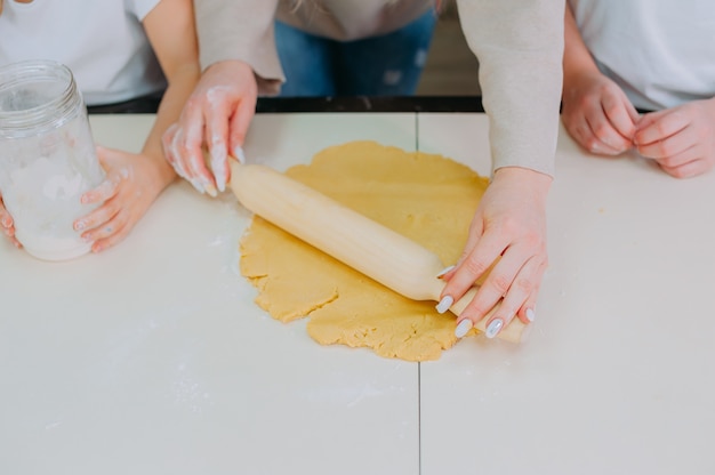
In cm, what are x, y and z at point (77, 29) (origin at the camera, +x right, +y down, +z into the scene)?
(-44, -33, 117)

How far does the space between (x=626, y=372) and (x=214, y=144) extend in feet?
2.01

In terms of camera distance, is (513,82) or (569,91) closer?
(513,82)

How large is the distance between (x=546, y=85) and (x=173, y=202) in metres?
0.55

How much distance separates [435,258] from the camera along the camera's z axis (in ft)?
2.88

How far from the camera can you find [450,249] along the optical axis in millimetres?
955

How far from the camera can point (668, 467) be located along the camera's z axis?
733 millimetres

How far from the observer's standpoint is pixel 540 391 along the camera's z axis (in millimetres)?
804

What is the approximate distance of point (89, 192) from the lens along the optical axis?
953 millimetres

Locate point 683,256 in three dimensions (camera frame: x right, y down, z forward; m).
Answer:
(0.42, 0.02, 0.95)

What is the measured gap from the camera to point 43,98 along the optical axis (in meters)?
0.92

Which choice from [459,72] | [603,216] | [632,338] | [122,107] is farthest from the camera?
[459,72]

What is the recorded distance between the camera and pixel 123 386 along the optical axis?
32.4 inches

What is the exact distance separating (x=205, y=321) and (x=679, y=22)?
791 millimetres

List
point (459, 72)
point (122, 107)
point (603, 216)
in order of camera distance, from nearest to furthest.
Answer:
point (603, 216), point (122, 107), point (459, 72)

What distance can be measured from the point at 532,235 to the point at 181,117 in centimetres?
54

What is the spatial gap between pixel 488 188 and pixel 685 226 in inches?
11.3

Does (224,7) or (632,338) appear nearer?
(632,338)

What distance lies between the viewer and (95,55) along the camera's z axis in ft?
3.97

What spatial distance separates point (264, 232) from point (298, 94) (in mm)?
574

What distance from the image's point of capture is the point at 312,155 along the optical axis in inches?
44.9

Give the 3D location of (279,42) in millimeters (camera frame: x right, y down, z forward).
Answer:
(-153, -381, 1450)
